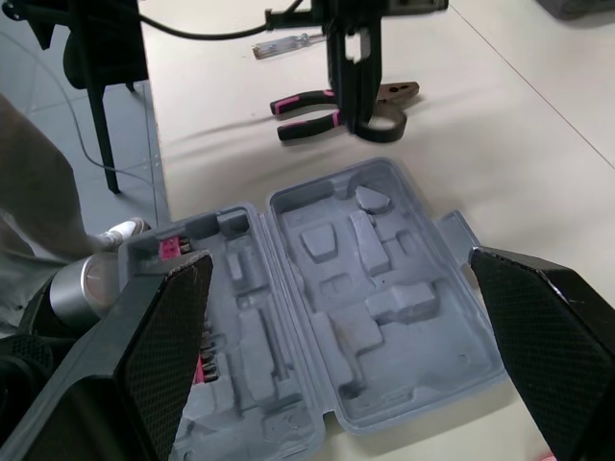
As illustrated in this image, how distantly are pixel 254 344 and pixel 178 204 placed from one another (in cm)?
15.9

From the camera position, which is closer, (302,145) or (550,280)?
(550,280)

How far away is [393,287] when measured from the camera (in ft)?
0.921

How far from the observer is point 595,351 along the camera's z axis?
0.198ft

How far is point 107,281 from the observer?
40.6 cm

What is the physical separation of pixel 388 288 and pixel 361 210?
6.9cm

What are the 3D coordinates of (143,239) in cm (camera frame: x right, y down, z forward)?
(-13.9, 0.8, 31.2)

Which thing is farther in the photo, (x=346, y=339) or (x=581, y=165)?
(x=581, y=165)

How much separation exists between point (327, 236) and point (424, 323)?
0.327 feet

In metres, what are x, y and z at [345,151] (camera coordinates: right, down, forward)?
(0.034, -0.077, 0.366)

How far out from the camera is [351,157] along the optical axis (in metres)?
0.362

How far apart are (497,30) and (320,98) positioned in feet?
0.788

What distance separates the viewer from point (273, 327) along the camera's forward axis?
0.269 meters

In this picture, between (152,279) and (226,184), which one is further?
(226,184)

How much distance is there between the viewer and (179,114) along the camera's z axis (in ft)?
1.355

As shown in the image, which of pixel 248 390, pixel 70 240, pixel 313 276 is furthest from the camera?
pixel 70 240

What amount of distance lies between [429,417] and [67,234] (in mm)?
881

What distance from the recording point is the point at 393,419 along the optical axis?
23.1 centimetres

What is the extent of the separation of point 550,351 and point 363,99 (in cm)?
21.8

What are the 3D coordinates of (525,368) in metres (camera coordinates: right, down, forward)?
(0.045, 0.029, 0.079)

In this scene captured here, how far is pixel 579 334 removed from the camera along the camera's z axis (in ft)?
0.205

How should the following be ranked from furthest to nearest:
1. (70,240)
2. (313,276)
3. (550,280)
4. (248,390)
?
1. (70,240)
2. (313,276)
3. (248,390)
4. (550,280)

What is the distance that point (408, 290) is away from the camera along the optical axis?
276 millimetres
